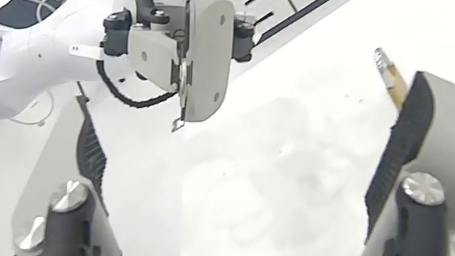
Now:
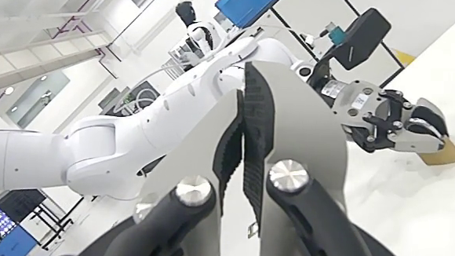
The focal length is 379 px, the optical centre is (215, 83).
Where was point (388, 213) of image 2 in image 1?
[331, 159]
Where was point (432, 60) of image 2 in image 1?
out of view
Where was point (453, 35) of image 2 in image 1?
out of view
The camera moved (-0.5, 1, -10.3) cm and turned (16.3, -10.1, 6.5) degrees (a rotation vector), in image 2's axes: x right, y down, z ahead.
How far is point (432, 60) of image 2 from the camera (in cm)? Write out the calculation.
In image 1: out of view, so can't triangulate
Depth by eye ≈ 59.9 cm
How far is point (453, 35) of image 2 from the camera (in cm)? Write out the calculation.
In image 1: out of view, so can't triangulate
Depth by eye ≈ 60.6 cm
